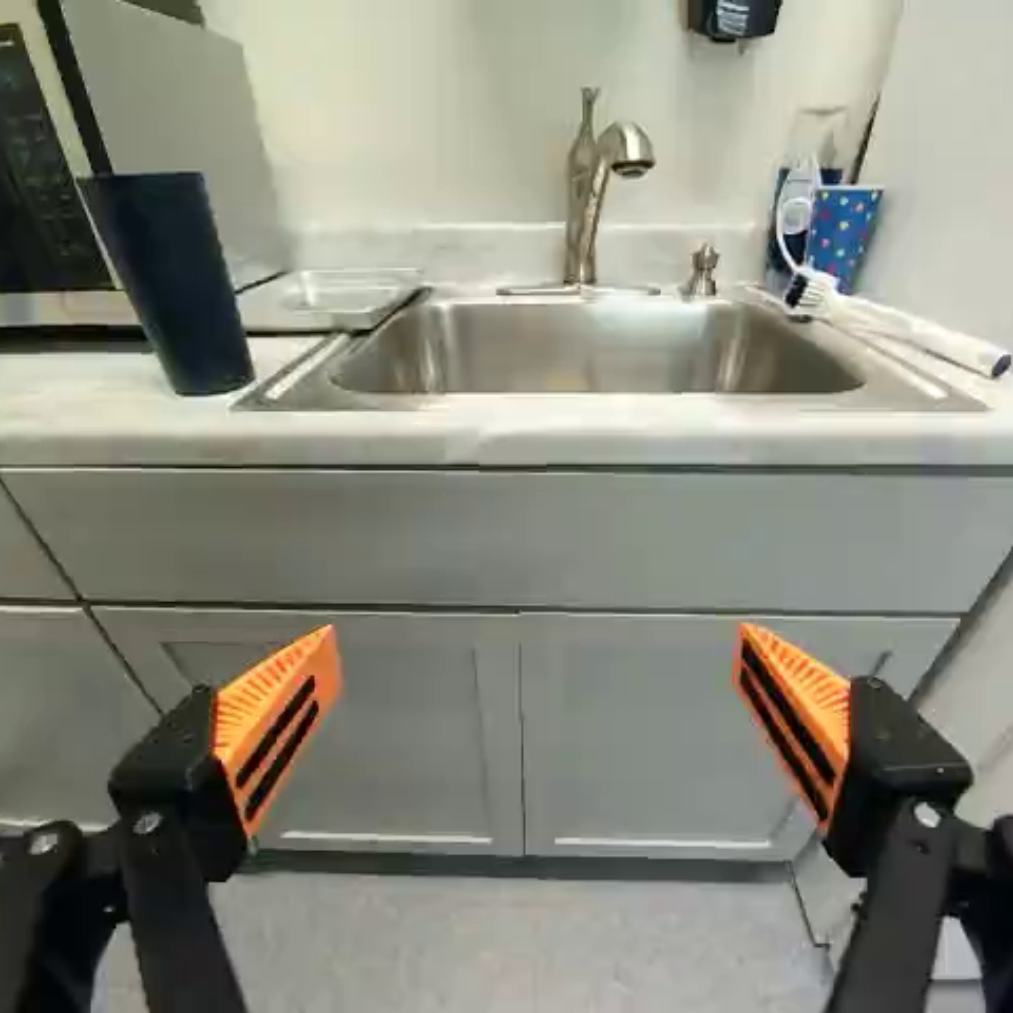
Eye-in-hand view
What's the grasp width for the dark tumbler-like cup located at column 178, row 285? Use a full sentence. The width of the dark tumbler-like cup located at column 178, row 285 is 79 millimetres.
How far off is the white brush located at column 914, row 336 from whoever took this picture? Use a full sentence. Measured from the camera, the white brush located at column 914, row 336 is 554 millimetres away.
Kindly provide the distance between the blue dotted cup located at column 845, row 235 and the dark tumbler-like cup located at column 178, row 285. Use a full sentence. The blue dotted cup located at column 845, row 235 and the dark tumbler-like cup located at column 178, row 285 sit about 805 millimetres from each other.
